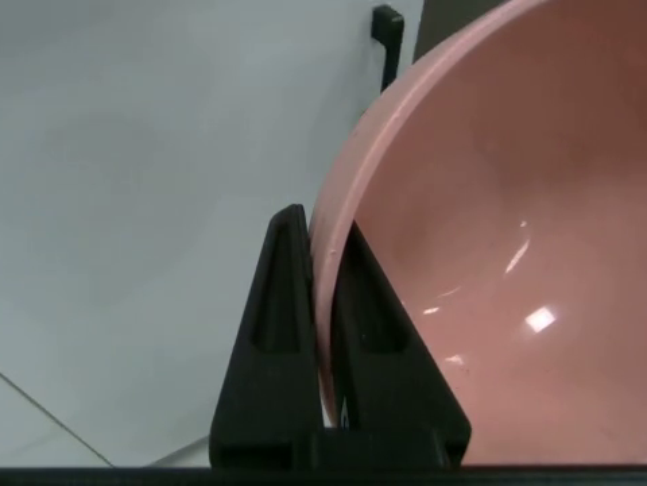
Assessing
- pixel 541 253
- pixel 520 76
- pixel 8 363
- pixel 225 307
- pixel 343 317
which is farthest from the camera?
pixel 225 307

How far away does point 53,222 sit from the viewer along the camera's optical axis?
0.906 ft

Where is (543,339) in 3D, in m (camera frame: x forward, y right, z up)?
(0.182, 0.087, -0.038)

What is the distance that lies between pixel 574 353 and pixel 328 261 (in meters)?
0.129

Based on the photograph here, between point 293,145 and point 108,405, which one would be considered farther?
point 108,405

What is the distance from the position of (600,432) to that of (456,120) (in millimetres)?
124

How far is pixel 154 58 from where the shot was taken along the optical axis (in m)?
0.248

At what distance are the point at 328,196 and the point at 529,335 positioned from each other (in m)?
0.118

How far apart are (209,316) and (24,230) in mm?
200

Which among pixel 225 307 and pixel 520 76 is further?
pixel 225 307

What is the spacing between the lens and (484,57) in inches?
5.26

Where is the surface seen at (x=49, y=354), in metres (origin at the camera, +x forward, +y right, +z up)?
(0.347, -0.232, -0.094)

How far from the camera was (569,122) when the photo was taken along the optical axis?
15.7 cm

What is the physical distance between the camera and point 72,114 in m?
0.241

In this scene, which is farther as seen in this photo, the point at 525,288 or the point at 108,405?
the point at 108,405

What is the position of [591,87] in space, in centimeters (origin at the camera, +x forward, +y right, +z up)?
(14.7, 8.4, 4.9)

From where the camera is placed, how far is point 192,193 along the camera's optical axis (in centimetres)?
32.5

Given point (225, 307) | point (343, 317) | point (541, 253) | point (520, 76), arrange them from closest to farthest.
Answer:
point (343, 317) → point (520, 76) → point (541, 253) → point (225, 307)

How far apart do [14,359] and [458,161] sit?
1.203 feet

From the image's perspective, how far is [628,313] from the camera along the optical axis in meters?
0.176

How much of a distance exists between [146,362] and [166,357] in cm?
2.1

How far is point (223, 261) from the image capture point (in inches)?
15.40

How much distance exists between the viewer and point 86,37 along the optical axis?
0.222 meters
